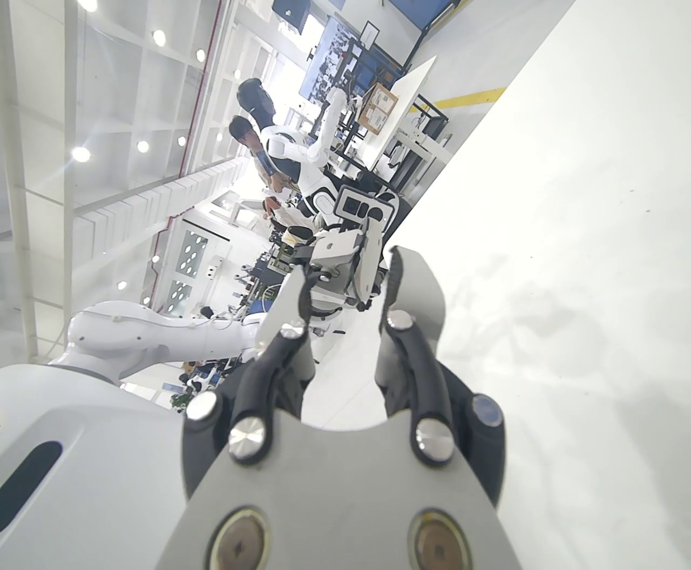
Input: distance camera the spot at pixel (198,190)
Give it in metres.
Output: 4.78 m.
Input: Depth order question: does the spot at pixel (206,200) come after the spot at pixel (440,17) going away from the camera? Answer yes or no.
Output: Yes.
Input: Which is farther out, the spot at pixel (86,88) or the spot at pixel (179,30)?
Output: The spot at pixel (179,30).
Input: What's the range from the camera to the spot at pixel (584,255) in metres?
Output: 0.23 m.
